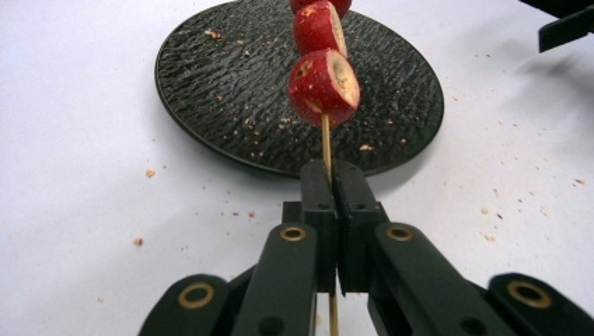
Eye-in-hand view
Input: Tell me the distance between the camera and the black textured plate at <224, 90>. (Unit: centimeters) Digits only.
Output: 21.3
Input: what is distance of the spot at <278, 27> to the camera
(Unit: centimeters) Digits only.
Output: 26.7
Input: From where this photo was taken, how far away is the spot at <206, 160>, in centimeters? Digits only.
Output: 18.8
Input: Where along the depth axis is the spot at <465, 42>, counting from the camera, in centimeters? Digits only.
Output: 32.8
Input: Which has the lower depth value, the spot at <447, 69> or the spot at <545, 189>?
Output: spot at <545, 189>
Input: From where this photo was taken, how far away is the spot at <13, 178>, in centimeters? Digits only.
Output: 16.4
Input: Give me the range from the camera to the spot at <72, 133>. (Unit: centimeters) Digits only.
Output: 18.7
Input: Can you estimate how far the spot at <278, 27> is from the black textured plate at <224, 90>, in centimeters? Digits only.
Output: 9.4
